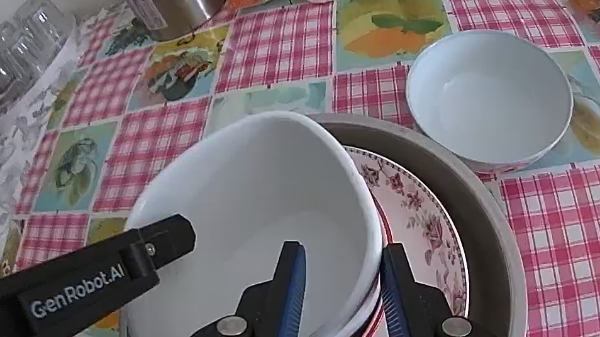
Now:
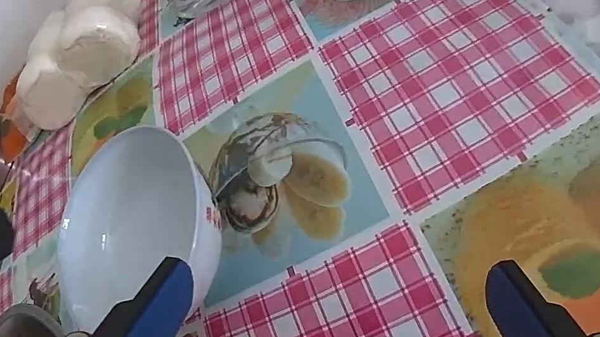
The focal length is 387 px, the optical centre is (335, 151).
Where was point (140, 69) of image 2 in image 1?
out of view
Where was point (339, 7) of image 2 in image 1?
[599, 28]
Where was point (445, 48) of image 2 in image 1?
out of view
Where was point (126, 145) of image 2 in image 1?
[487, 39]
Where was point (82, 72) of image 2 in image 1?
out of view
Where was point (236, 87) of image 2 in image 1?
hidden
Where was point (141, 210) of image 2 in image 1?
[478, 88]
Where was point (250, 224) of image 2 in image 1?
hidden
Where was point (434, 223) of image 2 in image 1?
out of view
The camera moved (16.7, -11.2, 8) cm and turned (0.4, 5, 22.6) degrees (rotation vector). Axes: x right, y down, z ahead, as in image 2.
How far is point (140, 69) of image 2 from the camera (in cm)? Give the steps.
Same point in image 1: out of view, so can't triangulate
Estimated depth ~ 31.4 cm
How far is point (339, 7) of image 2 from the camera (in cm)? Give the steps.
Same point in image 1: (599, 28)
Lens distortion: too large to triangulate
Estimated depth ~ 24.9 cm
